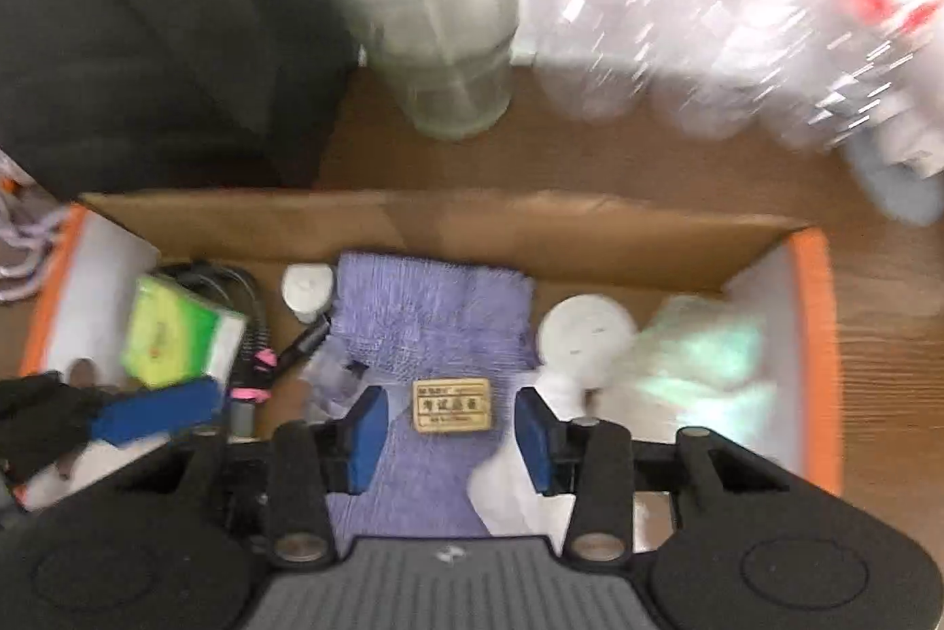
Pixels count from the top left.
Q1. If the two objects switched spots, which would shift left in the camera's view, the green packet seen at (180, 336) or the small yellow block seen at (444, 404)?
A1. The small yellow block

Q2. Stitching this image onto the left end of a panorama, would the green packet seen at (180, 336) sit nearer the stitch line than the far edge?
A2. No

